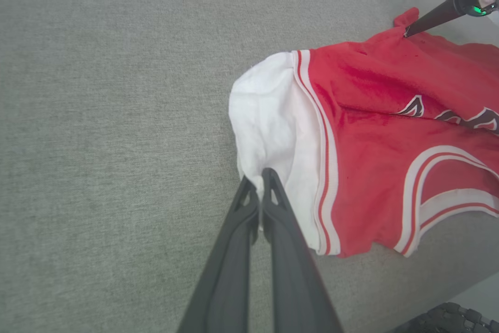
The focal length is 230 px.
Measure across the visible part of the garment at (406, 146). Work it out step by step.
Physical span: about 20.0 cm
Edge pixels: (370, 38), (432, 225)
Span in the image = sqrt((432 - 370)^2 + (225 - 38)^2) = 197 px
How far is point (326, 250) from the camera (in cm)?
15.2
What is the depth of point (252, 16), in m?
0.233
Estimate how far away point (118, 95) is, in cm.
16.2
